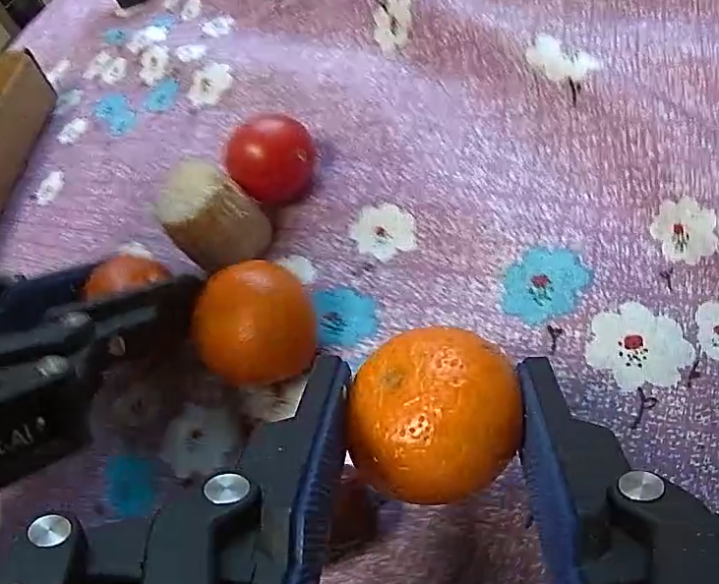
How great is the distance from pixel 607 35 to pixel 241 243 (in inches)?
5.72

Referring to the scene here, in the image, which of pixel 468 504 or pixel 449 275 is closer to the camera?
pixel 468 504

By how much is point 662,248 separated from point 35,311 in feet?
0.602

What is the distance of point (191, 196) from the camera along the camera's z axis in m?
0.180

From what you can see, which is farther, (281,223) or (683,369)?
(281,223)

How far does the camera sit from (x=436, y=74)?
0.212m

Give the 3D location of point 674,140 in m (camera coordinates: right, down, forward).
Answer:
(0.089, -0.042, 0.152)

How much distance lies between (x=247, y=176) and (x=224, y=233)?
0.023 meters

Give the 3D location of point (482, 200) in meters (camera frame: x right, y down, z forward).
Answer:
(0.036, -0.027, 0.174)

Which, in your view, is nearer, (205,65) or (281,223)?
(281,223)

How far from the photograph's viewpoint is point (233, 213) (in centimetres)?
18.2

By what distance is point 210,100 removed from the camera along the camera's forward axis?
0.258 m

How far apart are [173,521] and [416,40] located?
197mm

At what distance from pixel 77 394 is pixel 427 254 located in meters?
0.103

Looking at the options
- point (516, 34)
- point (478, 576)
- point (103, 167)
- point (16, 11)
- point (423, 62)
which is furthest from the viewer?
point (16, 11)

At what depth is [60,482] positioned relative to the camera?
17.9 centimetres

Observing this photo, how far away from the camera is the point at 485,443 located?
10.4 cm

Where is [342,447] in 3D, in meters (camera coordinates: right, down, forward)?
(-0.003, 0.029, 0.110)

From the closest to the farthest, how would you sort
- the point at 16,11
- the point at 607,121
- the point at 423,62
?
the point at 607,121 < the point at 423,62 < the point at 16,11

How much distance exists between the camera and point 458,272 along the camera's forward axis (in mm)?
166

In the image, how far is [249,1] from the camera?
0.941ft

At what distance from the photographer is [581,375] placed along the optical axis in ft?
0.455

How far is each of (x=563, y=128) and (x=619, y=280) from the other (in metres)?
0.055
